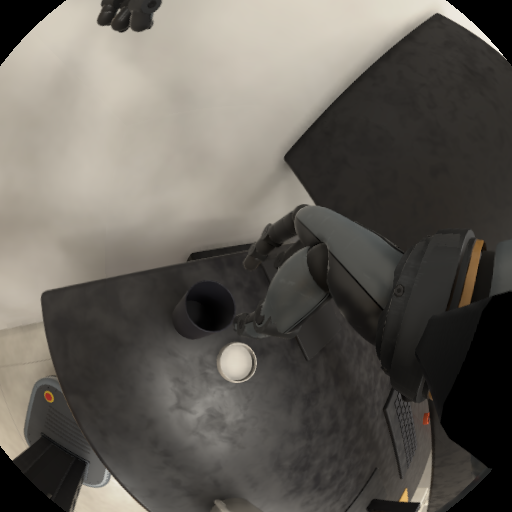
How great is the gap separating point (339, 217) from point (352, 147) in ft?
1.00

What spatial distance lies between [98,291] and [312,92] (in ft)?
1.67

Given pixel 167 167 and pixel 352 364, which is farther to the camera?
pixel 352 364

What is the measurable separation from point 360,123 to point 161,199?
1.438ft

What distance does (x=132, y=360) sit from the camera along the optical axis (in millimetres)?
216

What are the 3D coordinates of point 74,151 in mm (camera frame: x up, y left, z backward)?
(155, 270, -162)

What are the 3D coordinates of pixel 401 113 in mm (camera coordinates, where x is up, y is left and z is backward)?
(251, -256, -201)

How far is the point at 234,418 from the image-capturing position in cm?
24.6

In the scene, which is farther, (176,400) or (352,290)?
(176,400)

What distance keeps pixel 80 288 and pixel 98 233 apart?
193 millimetres

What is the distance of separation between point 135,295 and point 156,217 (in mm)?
224

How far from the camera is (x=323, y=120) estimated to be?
319 mm

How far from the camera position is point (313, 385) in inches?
14.18

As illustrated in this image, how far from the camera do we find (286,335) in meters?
0.11

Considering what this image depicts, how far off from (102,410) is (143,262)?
0.51 metres

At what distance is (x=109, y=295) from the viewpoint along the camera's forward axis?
0.786 feet

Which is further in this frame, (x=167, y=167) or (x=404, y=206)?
(x=167, y=167)

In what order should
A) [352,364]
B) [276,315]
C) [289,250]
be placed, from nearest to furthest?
[276,315] < [289,250] < [352,364]

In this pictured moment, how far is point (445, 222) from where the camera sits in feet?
0.64

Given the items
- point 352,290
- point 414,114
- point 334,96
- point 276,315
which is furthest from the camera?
point 334,96

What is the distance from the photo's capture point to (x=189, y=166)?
33.0cm

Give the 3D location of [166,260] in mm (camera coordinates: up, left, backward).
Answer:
(-17, 329, -654)

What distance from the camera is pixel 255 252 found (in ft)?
0.60
